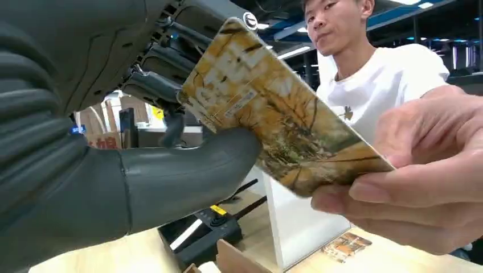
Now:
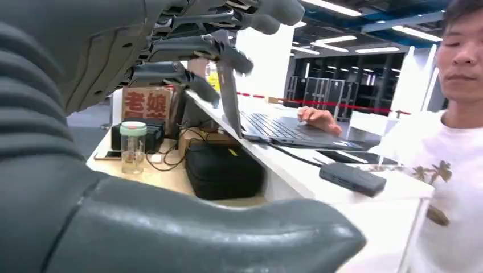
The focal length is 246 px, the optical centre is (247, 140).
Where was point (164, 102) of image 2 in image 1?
[115, 142]
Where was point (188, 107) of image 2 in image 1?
[142, 137]
